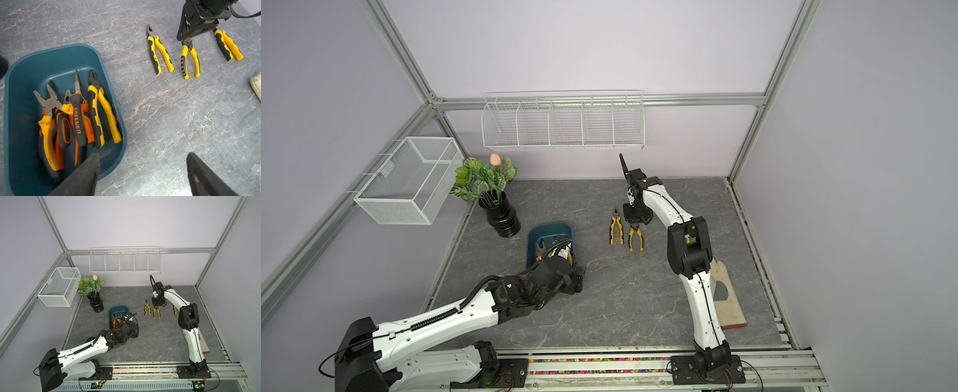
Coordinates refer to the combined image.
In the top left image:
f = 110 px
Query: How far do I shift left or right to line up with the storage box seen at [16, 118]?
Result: left by 0.201 m
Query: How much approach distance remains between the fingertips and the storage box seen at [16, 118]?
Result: 0.082 m
